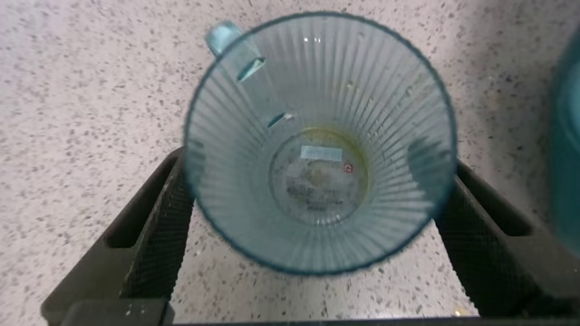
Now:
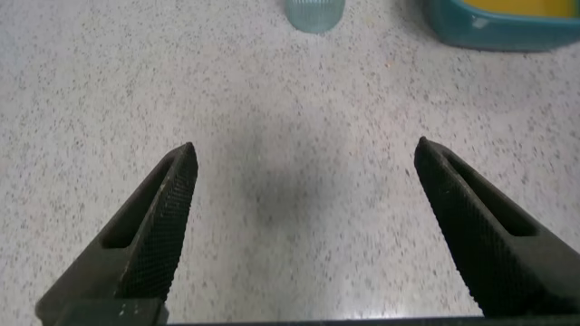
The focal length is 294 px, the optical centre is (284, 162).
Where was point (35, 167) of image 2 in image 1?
out of view
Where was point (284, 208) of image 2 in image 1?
out of view
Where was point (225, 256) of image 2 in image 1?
out of view
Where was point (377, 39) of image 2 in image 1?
[436, 252]
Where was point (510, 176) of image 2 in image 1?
out of view
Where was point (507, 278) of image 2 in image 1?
on the gripper
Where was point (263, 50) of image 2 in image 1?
[217, 263]
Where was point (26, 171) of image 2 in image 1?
out of view
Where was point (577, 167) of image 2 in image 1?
out of view
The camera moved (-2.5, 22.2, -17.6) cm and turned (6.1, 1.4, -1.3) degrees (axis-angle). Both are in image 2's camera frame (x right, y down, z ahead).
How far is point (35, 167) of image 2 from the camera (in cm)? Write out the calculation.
In image 1: out of view, so can't triangulate
Depth ≈ 33.8 cm
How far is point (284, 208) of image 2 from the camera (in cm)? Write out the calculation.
In image 1: out of view, so can't triangulate
Depth ≈ 30.0 cm
